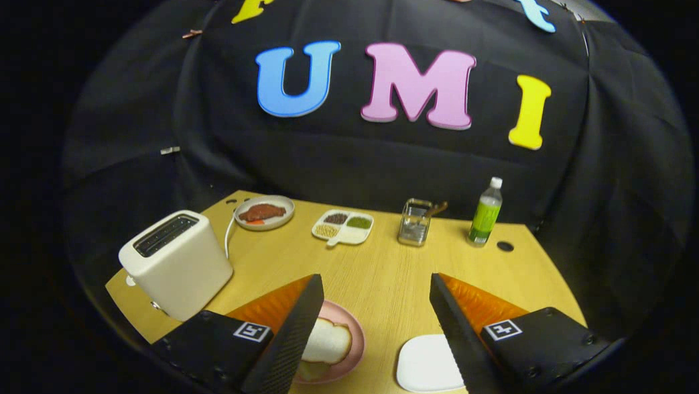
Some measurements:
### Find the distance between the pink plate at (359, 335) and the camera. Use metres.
0.282

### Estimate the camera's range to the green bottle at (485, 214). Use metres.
0.466

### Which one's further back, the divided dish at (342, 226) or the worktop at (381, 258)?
divided dish

